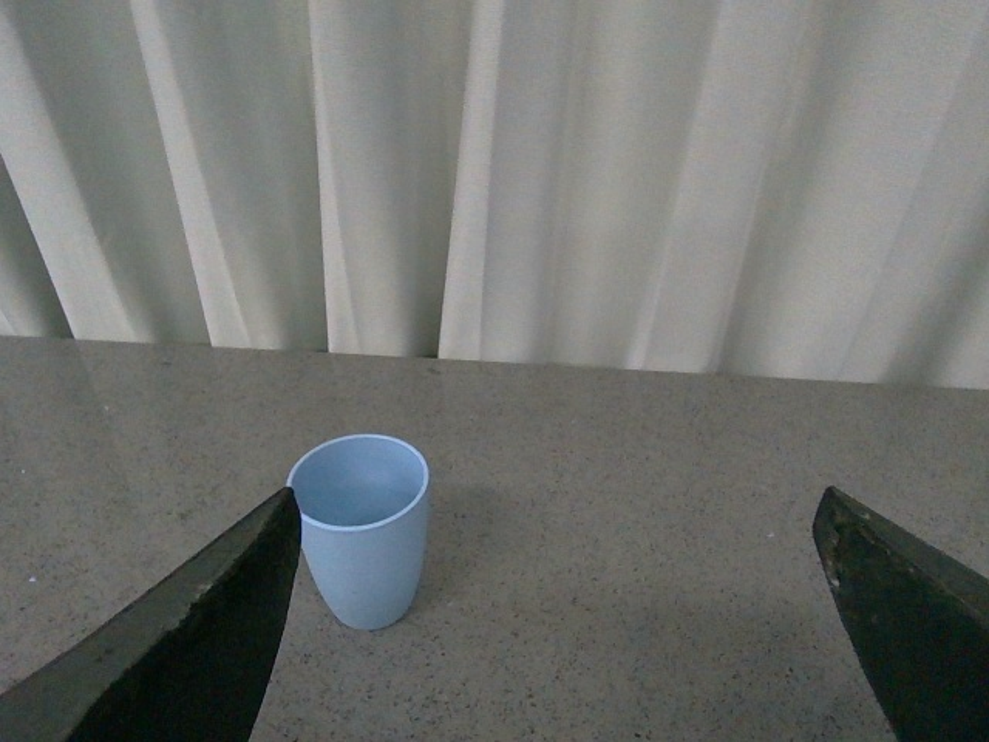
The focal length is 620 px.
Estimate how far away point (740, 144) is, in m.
0.52
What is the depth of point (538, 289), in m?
0.62
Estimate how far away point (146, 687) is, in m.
0.06
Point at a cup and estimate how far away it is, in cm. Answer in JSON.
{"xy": [362, 486], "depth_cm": 39.2}
